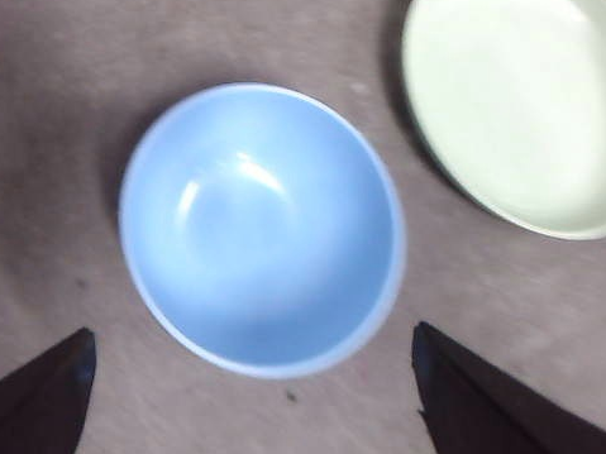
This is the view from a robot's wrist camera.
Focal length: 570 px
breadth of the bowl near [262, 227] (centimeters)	14.3
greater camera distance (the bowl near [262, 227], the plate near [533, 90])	plate
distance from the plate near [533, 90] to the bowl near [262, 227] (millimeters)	226
